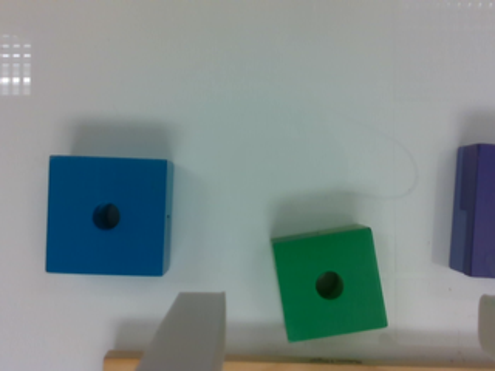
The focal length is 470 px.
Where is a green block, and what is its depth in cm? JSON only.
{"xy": [327, 268], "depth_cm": 27.9}
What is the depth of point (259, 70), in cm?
30.8
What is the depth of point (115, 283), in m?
0.307
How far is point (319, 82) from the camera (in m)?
0.308
